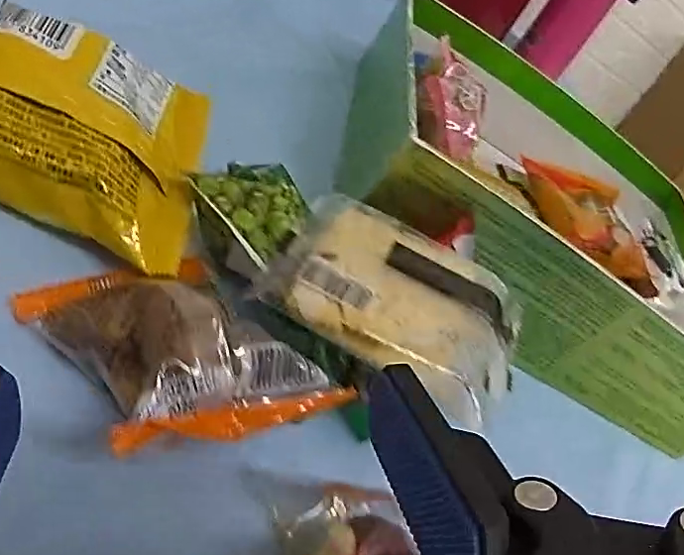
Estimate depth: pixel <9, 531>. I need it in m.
Maybe 0.131 meters.
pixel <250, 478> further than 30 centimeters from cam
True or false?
false
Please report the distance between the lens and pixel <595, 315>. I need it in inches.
I'd say 10.3 inches.
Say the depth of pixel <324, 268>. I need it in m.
Pixel <324, 268> sits about 0.186 meters away.
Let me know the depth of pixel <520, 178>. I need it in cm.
Close to 35.0 centimeters.
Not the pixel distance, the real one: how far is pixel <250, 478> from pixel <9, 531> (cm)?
About 7.5 centimeters, straight-line.
